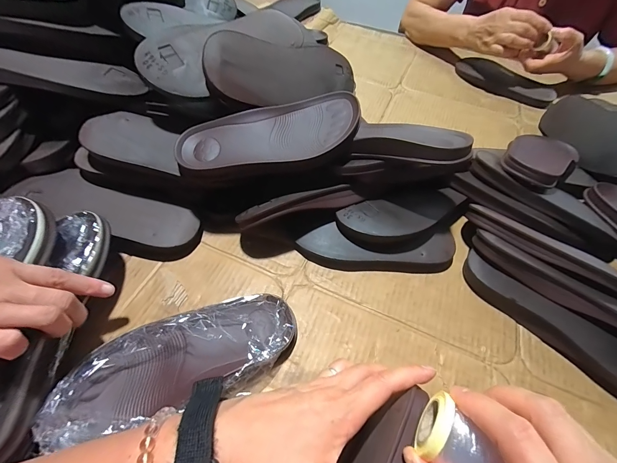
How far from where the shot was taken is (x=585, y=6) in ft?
2.087

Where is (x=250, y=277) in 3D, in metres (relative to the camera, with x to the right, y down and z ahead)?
(-0.065, 0.051, 0.329)

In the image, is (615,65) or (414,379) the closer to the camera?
(414,379)

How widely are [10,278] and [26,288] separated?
0.012 meters

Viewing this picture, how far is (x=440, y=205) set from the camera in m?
0.365

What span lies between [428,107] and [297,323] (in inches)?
19.38

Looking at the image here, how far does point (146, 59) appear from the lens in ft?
1.009

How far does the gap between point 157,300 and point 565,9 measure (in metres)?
0.982

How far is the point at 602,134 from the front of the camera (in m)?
0.438

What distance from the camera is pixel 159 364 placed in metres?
0.262

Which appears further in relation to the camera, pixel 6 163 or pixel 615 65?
pixel 615 65

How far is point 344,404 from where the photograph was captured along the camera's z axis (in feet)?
0.652

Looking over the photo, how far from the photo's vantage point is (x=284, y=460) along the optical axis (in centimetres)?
16.8

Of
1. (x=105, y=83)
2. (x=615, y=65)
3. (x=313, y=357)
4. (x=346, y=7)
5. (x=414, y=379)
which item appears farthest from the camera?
(x=346, y=7)

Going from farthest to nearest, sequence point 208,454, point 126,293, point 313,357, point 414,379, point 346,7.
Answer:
point 346,7
point 126,293
point 313,357
point 414,379
point 208,454

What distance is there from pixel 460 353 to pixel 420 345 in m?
0.040

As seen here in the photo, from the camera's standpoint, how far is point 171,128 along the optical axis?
0.347 meters

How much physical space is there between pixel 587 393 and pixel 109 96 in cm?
58.9

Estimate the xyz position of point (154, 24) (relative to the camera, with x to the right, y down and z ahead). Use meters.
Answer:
(-0.176, -0.236, 0.335)

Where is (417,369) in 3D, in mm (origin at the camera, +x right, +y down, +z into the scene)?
(83, 105, 224)

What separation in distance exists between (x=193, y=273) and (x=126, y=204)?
117 millimetres

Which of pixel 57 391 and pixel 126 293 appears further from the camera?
pixel 126 293

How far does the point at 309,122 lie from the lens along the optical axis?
338mm
